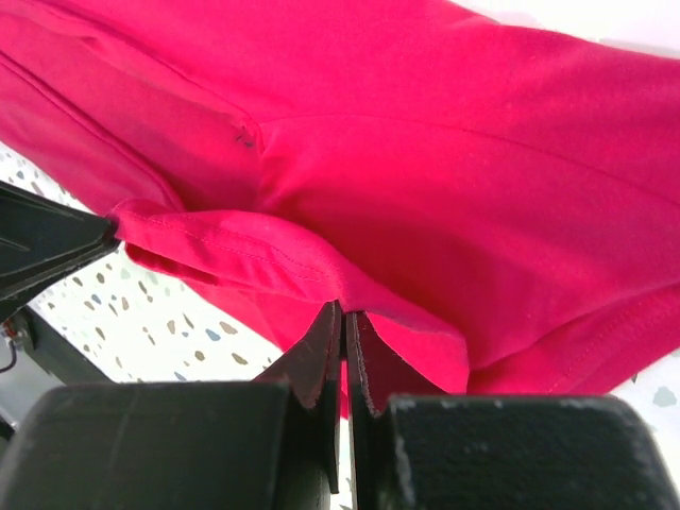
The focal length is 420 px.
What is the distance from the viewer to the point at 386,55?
0.594 feet

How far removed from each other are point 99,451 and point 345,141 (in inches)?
7.51

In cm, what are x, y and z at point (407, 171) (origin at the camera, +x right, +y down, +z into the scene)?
(2.8, -4.3, 19.9)

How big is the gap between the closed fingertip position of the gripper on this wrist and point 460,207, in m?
0.082

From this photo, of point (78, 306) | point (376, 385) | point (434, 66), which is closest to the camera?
point (376, 385)

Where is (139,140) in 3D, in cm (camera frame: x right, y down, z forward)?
(-15.2, -8.8, 30.2)

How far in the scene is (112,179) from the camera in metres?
0.334

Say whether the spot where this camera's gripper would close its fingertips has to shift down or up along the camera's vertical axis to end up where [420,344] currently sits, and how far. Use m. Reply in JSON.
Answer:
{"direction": "down", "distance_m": 0.026}

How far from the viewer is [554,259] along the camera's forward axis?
180 mm

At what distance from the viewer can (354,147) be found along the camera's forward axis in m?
0.205

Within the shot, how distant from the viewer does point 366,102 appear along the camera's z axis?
19.5 cm

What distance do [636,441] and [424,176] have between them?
6.82 inches

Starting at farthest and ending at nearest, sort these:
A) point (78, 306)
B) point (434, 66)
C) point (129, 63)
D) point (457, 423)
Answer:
point (78, 306), point (129, 63), point (434, 66), point (457, 423)

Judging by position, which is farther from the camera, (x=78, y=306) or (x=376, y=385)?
(x=78, y=306)

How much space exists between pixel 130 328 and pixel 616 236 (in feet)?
1.475

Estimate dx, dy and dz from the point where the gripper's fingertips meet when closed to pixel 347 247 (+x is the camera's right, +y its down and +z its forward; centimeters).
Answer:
(0.1, -2.6, 7.7)

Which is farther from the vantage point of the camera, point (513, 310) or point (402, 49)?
point (513, 310)

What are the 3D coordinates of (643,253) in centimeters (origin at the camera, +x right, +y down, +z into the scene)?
(11.5, -0.3, 16.1)

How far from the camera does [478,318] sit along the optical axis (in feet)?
0.675

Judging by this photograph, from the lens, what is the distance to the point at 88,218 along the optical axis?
19.2 centimetres

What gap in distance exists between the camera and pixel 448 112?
177 mm

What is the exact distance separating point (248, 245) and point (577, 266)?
14.2 cm

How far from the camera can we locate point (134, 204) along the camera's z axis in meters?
0.196

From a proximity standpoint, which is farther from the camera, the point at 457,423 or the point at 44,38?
the point at 44,38

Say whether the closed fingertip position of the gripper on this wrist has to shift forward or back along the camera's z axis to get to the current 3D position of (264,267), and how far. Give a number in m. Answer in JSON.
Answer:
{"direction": "forward", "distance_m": 0.036}

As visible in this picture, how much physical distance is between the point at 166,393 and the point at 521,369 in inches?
7.93

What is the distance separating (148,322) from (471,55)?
1.256 ft
